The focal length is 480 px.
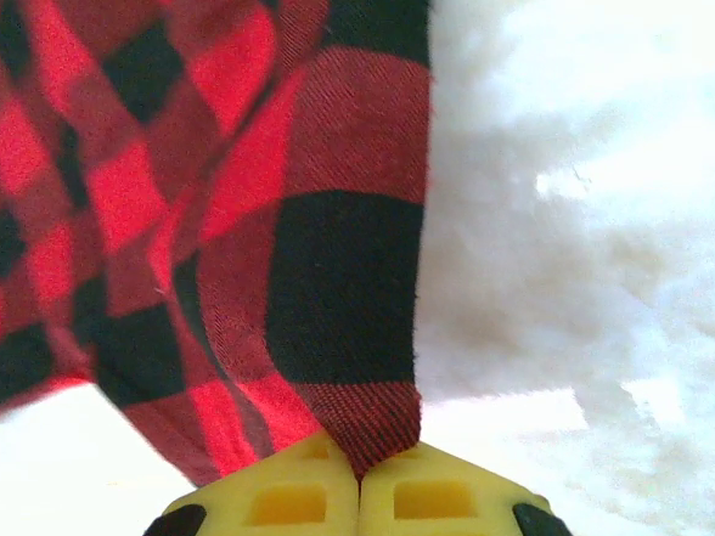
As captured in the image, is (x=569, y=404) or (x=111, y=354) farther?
(x=111, y=354)

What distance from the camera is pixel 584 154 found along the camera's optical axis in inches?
7.69

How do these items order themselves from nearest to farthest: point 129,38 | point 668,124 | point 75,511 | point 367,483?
point 367,483 < point 668,124 < point 129,38 < point 75,511

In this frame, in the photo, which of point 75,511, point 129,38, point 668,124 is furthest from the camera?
point 75,511

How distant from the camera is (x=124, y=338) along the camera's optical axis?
0.856 ft

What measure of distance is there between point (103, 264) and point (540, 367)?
231 mm

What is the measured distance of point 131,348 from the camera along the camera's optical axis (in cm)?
26.0

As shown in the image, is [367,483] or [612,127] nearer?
[367,483]

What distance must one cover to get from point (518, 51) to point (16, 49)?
0.258m

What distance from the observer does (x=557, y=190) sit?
20.0cm

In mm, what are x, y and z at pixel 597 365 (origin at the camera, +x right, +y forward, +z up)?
(104, 206, -42)

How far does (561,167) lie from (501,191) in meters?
0.025

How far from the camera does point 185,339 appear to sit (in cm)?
24.7

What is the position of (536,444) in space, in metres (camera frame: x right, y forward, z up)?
(0.082, 0.218, -0.081)

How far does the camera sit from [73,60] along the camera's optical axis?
0.243 meters

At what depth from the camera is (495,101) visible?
20.1 centimetres

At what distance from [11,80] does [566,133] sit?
0.286 metres

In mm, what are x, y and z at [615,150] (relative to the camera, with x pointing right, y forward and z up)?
(103, 192, 47)

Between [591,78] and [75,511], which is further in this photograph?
[75,511]

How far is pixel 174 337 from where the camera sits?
250mm

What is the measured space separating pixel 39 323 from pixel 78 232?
6.4 cm

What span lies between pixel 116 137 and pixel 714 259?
278mm

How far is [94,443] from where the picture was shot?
292mm
